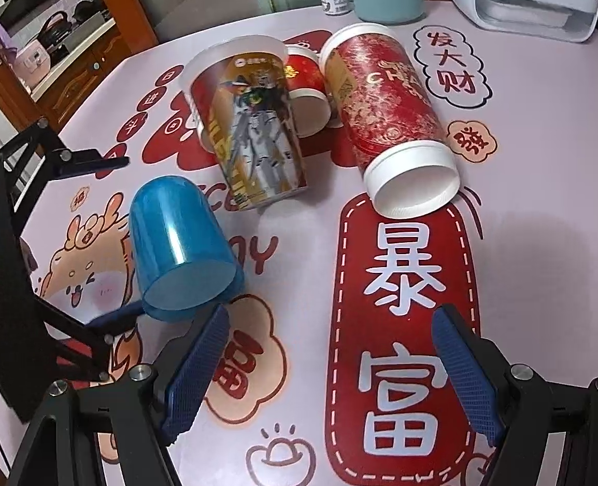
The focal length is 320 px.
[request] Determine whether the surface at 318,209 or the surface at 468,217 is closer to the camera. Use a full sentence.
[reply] Looking at the surface at 318,209 and the surface at 468,217, the camera sits closer to the surface at 468,217.
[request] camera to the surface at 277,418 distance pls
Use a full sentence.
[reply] Measured from the camera, the surface at 277,418 is 180mm away.
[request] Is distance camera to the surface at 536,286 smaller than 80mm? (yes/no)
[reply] No.
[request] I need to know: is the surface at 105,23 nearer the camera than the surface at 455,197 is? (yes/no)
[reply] No.
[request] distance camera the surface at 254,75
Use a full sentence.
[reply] The range from the camera to the surface at 254,75 is 198mm.
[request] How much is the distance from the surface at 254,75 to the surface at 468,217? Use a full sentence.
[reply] In the real scene, the surface at 254,75 and the surface at 468,217 are separated by 187mm, point to point.
